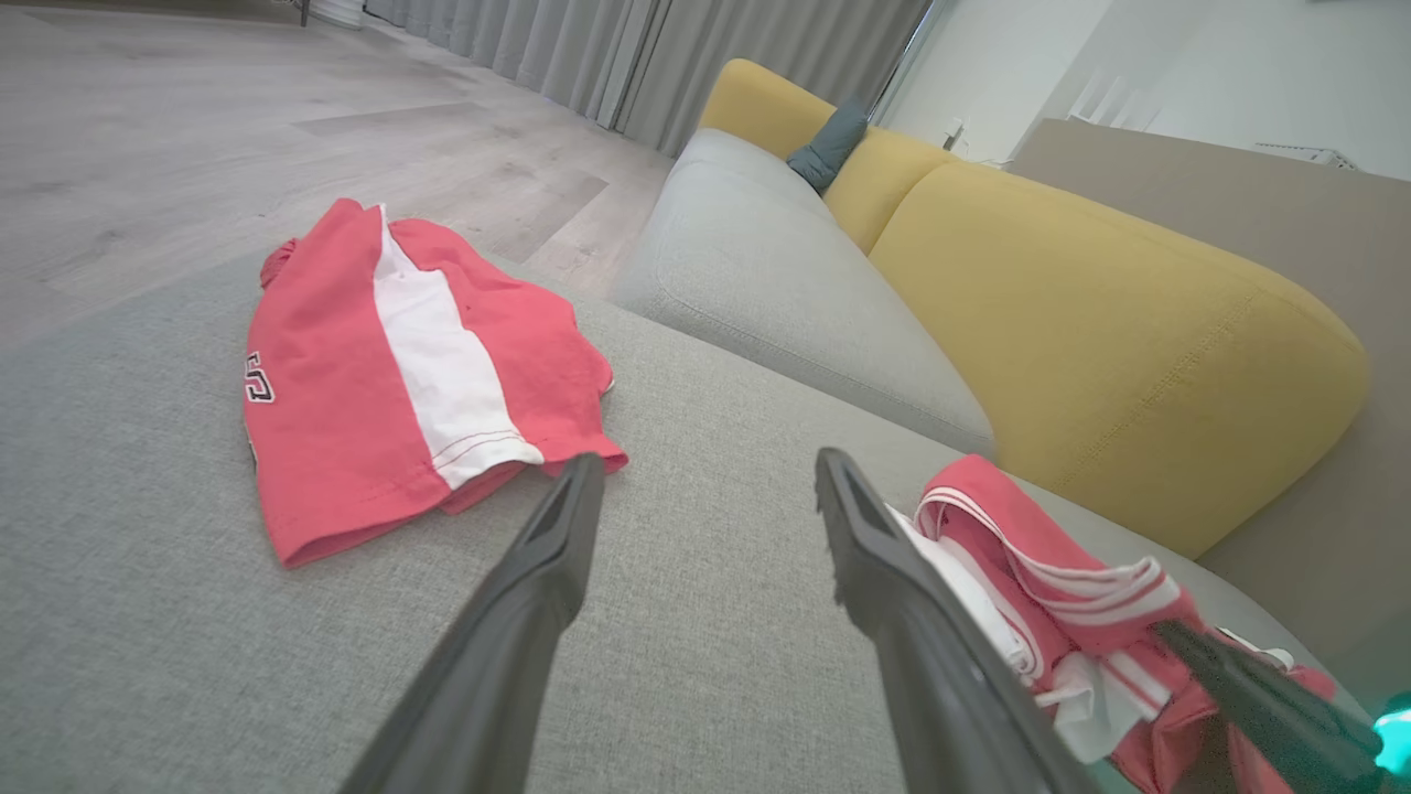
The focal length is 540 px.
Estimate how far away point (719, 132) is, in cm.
249.6
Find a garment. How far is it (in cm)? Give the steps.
Position in the image: (428, 378)
Opposite edges: (245, 404), (571, 307)
Apparent size = √((571 − 245)² + (404 − 307)²) = 340 px
True size ≈ 15.2 cm
Distance = focal length × true size ÷ apparent size = 540 × 15.2 ÷ 340 = 24.1 cm
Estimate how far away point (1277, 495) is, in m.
0.688
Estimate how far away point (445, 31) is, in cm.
317.1
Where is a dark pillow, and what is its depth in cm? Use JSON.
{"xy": [820, 158], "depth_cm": 229.6}
